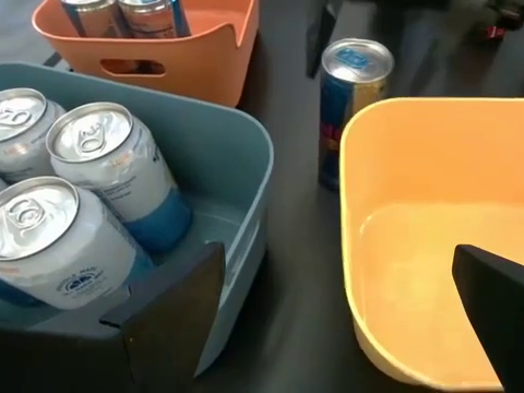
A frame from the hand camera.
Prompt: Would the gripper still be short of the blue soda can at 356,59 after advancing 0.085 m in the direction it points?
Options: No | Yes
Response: Yes

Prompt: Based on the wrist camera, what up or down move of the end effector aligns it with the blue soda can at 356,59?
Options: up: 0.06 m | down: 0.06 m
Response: up: 0.06 m

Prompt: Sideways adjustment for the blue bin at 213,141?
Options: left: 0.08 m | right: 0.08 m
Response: left: 0.08 m

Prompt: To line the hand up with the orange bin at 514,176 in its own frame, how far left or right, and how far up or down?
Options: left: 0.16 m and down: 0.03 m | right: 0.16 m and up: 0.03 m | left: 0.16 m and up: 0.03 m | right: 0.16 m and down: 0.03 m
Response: right: 0.16 m and down: 0.03 m

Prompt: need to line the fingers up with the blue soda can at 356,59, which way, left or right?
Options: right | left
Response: right

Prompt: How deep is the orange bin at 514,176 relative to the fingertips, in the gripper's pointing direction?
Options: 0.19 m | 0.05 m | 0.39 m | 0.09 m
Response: 0.19 m

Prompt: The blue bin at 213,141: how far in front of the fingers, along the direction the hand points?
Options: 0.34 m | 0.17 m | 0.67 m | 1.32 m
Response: 0.17 m

